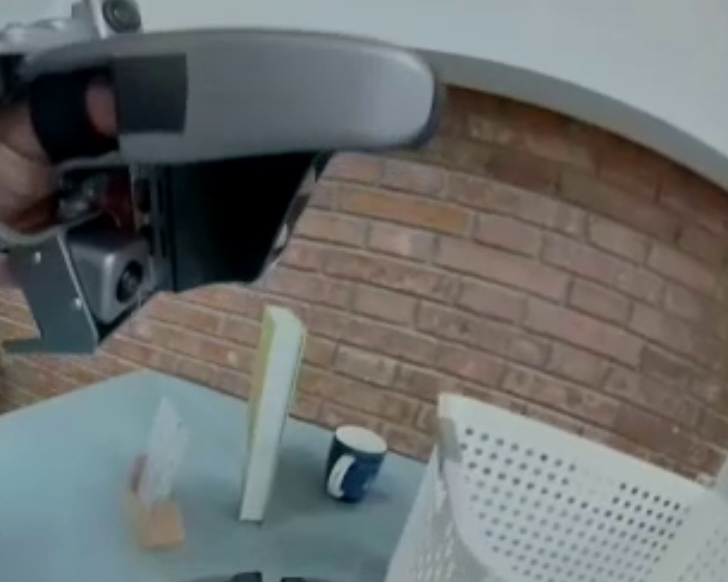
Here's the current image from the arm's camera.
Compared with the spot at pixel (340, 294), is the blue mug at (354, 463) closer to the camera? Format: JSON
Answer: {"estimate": true}
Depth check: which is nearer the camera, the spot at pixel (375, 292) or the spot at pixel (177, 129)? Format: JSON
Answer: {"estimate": "spot at pixel (177, 129)"}
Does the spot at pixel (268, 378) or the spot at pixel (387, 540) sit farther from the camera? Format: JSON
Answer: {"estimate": "spot at pixel (387, 540)"}
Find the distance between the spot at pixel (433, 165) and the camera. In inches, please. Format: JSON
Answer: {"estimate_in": 26.9}
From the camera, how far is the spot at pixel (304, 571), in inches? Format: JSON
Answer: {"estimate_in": 11.9}
